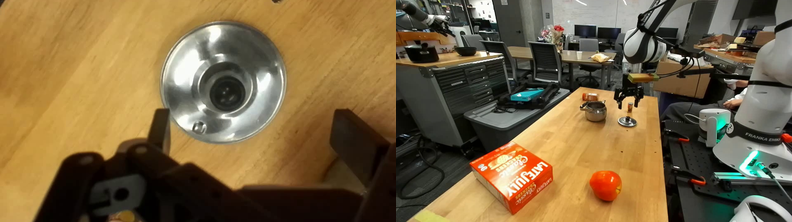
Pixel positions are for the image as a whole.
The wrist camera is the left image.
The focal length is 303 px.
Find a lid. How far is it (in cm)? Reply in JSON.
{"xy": [222, 81], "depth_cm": 20.8}
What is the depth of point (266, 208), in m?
0.080
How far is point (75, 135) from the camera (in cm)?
24.0
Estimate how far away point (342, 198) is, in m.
0.091
